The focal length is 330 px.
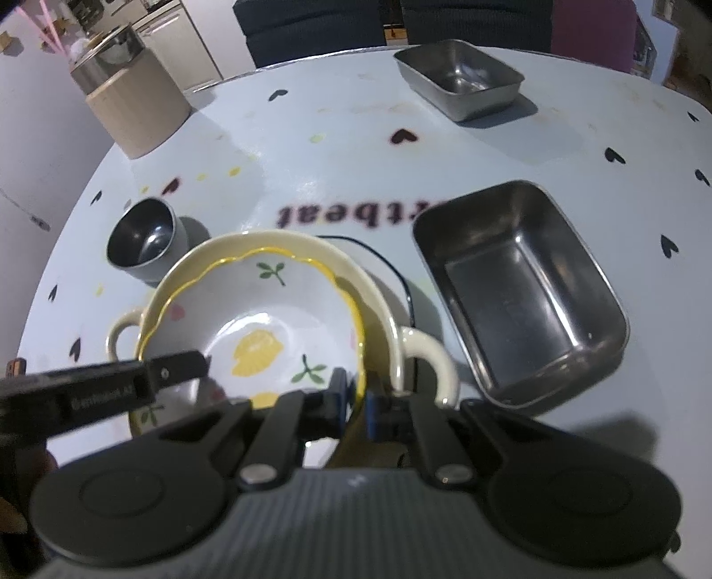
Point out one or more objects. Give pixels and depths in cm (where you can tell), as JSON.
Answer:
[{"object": "lemon bowl", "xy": [267, 320]}, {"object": "cream bowl", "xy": [378, 303]}, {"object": "large rectangular steel tray", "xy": [520, 285], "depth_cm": 24.7}, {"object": "beige canister", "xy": [133, 102], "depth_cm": 40.7}, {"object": "smaller steel tray", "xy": [458, 75], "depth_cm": 38.5}]

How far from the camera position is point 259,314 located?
0.774 ft

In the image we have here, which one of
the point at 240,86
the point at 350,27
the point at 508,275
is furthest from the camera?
the point at 350,27

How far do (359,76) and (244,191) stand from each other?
26.6 centimetres

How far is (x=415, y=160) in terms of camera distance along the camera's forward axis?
0.330 m

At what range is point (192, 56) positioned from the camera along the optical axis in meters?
1.670

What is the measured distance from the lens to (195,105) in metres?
0.527

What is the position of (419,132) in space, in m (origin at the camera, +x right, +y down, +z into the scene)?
(0.073, -0.202, 0.348)

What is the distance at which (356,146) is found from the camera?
35.8 centimetres

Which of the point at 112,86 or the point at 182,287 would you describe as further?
the point at 112,86

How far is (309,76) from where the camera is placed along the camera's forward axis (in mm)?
463

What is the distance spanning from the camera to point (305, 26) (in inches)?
26.23

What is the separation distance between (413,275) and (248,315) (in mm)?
137

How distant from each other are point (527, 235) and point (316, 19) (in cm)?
84.6

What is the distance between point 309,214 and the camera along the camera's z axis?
1.077 feet

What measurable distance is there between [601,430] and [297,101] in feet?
1.786

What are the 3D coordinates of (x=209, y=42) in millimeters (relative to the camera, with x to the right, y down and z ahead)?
(-983, -1757, 1545)

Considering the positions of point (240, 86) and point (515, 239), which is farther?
point (240, 86)
